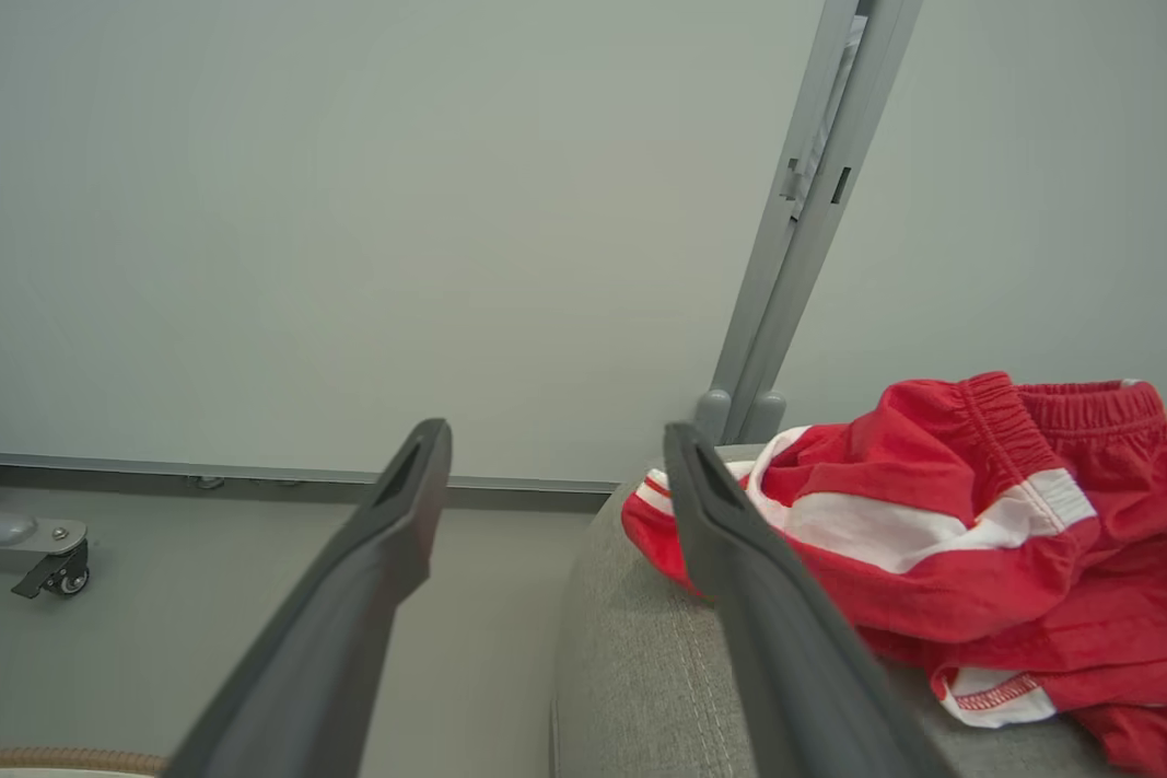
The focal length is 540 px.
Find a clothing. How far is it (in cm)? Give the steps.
Pixel: (1007, 523)
Opposite edges: (984, 374), (984, 727)
Size in pixels = 727 - 374 = 353 px
True size ≈ 13.9 cm
Depth = focal length * true size / size in pixels = 540 * 13.9 / 353 = 21.3 cm
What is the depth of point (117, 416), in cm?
64.9
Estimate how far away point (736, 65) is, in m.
0.474
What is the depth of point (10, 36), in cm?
43.0
